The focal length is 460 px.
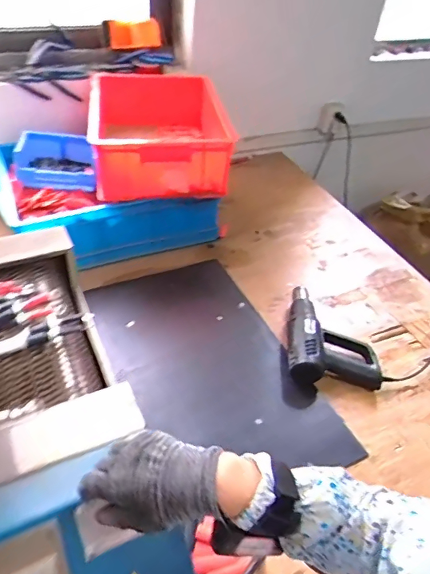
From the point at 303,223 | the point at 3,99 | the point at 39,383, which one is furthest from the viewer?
the point at 303,223

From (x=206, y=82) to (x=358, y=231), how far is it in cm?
61.3

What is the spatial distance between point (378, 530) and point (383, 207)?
218.0 cm

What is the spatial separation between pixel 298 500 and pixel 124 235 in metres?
0.807

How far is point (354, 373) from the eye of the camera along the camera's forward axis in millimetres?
918

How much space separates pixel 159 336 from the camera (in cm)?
98.3

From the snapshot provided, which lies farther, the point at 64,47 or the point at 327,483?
the point at 64,47

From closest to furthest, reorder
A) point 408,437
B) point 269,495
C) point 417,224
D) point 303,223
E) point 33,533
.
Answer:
1. point 269,495
2. point 33,533
3. point 408,437
4. point 303,223
5. point 417,224

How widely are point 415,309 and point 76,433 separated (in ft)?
2.989

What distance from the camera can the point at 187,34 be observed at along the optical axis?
1236 mm

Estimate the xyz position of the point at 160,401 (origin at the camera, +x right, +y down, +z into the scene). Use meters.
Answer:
(-0.111, 0.230, 0.915)

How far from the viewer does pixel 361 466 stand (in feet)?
2.604

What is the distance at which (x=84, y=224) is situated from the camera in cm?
100.9

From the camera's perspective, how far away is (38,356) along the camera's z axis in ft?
2.097

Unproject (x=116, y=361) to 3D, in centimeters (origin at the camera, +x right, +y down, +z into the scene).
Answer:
(-19.9, 15.0, 92.0)

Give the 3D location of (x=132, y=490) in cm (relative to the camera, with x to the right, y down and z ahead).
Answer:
(-7.2, 17.7, 39.5)

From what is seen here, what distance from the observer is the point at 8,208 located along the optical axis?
0.960 m

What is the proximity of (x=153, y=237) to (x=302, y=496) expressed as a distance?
815 millimetres

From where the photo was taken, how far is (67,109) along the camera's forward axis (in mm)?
1239

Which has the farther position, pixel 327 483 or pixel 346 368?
pixel 346 368

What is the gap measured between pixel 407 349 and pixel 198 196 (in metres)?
0.600

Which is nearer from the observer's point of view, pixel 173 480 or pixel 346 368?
pixel 173 480

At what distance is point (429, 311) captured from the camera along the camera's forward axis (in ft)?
3.677
